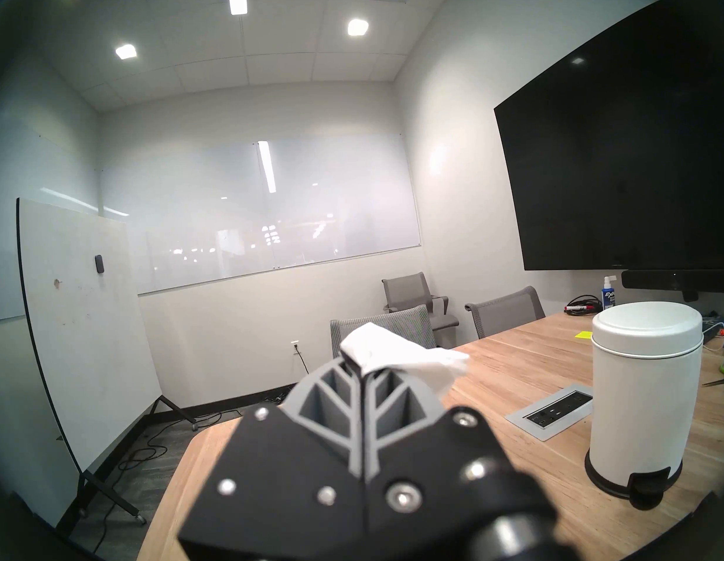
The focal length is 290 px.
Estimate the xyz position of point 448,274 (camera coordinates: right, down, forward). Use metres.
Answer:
(0.798, -0.053, 2.605)

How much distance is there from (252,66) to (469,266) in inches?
101.48

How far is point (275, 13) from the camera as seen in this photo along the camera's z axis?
1.730 m

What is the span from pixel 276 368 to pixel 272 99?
8.596 feet

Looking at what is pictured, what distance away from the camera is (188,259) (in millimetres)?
2458

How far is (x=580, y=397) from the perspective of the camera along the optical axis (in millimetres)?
609

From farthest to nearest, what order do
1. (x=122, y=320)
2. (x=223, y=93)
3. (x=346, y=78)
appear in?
(x=346, y=78) → (x=223, y=93) → (x=122, y=320)

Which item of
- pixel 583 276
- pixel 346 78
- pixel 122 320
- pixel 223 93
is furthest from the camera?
pixel 346 78

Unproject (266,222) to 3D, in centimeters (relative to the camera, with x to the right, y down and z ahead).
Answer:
(-88.9, -54.7, 262.4)

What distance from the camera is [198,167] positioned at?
2473mm

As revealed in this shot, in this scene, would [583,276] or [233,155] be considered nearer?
[583,276]

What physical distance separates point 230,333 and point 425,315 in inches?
78.58

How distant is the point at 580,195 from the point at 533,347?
736 mm

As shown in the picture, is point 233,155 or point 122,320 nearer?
point 122,320

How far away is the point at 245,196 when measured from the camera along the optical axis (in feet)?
8.465

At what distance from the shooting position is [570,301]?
1.353 metres

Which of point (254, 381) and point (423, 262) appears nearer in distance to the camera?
point (254, 381)

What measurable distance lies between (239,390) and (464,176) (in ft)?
8.845

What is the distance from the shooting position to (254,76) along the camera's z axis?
2.427 meters

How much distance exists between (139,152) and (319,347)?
2523 mm

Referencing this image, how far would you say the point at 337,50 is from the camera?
2.298 metres

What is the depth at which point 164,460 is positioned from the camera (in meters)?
1.808

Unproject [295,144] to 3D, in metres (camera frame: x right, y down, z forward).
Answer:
(-0.644, -1.321, 2.689)
